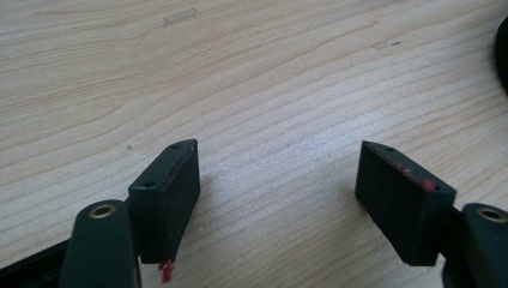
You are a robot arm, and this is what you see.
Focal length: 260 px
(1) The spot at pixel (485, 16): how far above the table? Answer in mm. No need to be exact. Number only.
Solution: 0
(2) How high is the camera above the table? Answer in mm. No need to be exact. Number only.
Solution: 105
